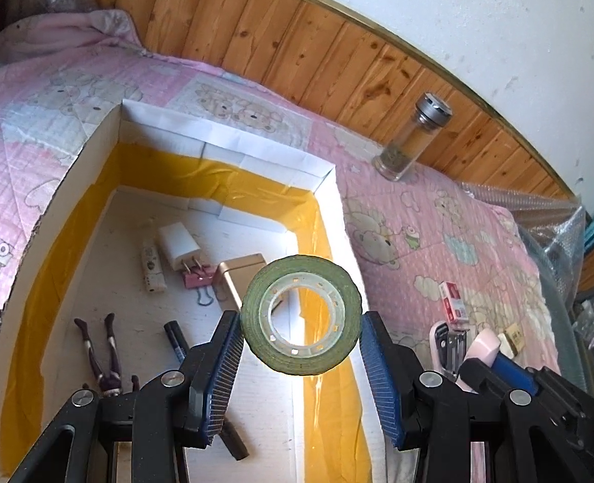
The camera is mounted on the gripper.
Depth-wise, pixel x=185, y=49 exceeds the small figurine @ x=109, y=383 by 0.323 meters.
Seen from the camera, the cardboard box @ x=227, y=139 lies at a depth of 0.272 meters.
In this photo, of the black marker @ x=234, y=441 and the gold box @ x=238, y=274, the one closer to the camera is the black marker.
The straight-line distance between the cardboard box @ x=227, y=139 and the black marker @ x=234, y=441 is 0.263 meters.
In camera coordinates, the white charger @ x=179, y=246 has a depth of 0.286 meters.
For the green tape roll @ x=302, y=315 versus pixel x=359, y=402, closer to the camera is pixel x=359, y=402.
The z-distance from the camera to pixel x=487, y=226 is 0.710 meters.
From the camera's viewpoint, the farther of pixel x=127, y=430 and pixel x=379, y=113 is pixel x=379, y=113.
